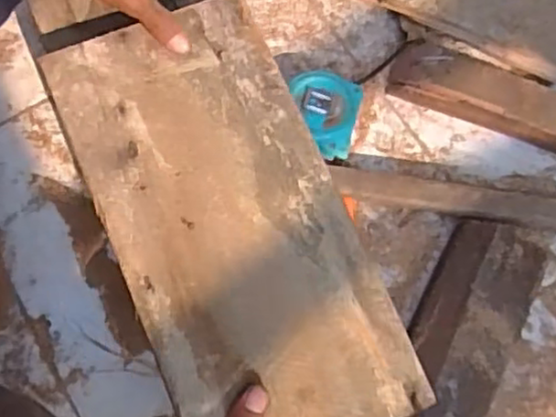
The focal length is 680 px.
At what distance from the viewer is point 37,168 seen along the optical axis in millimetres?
631

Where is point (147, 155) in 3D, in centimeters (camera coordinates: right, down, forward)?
(-9.6, -3.9, 49.3)

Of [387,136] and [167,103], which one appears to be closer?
[167,103]

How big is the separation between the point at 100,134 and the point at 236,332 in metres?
0.172

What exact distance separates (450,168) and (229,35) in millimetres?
268

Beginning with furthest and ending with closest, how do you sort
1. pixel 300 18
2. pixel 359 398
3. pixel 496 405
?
pixel 300 18 → pixel 496 405 → pixel 359 398

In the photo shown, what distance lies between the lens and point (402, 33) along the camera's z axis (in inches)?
27.66

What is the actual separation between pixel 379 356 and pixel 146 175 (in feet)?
0.676

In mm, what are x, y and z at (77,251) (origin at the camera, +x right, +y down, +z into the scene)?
(-186, 40, 617)

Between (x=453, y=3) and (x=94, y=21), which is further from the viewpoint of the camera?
(x=453, y=3)

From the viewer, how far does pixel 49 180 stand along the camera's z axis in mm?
630

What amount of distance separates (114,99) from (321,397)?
257 mm

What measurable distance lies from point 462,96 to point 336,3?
159 millimetres

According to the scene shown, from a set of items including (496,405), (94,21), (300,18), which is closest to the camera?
(94,21)

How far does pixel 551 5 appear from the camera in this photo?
71.3 cm

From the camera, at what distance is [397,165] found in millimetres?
680

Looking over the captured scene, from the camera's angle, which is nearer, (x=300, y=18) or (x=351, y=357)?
(x=351, y=357)

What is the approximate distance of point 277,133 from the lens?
52.4 cm

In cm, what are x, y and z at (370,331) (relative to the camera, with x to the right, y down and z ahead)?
(6.2, 8.4, 50.2)

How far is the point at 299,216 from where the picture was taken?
510mm

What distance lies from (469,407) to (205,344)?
0.767 feet

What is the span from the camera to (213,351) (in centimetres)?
47.2

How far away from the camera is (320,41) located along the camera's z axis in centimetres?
70.2
